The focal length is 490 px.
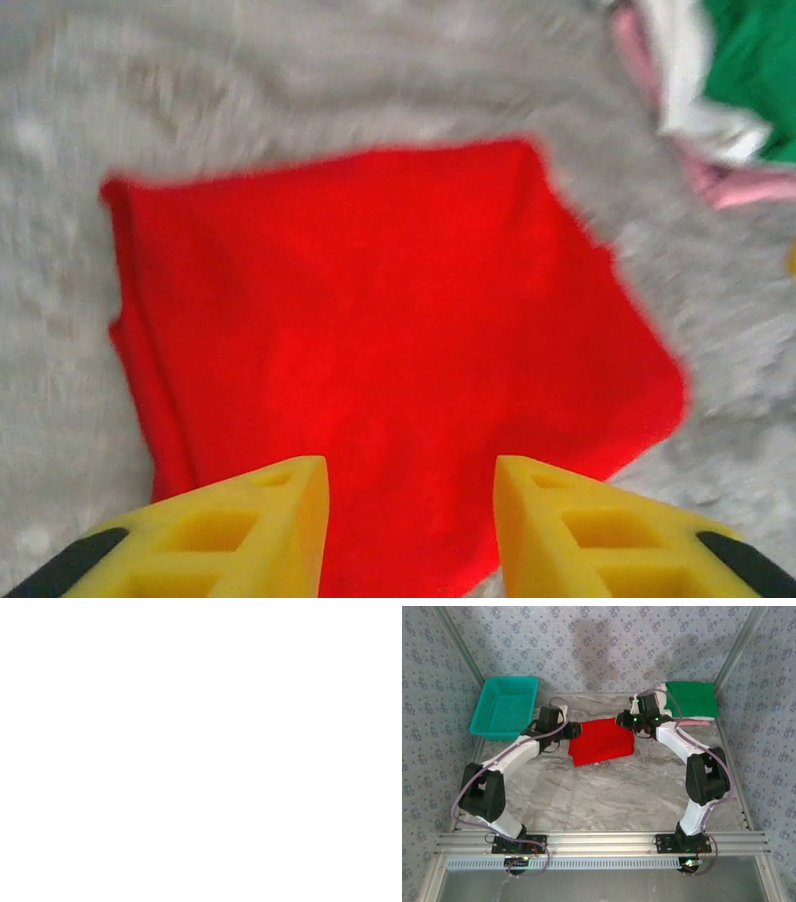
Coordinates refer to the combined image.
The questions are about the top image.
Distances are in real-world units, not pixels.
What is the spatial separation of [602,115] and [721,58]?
0.387ft

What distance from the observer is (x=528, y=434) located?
0.248 meters

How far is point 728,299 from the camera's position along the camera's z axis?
16.54 inches

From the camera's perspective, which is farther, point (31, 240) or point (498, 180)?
point (498, 180)

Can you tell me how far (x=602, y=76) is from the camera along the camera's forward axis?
436 mm

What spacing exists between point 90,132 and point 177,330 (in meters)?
0.111

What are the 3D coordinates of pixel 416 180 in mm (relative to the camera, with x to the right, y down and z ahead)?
(8, -69, 281)

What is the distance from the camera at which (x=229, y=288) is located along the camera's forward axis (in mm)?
213

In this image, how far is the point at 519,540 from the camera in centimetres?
7.4

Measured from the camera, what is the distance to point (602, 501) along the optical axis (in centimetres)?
7.1

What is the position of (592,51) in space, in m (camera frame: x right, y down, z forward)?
(0.172, -0.226, 0.441)

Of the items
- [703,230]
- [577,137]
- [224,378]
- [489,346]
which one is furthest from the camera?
[703,230]

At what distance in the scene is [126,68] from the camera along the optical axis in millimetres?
247

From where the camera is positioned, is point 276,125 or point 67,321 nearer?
point 67,321

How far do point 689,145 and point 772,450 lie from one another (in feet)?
0.873

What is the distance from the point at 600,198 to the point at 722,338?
0.157 meters

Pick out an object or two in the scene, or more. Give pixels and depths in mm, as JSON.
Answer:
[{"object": "pink t-shirt", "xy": [747, 187], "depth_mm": 448}, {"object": "white t-shirt", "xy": [685, 64], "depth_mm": 428}]

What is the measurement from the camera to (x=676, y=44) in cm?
43.0
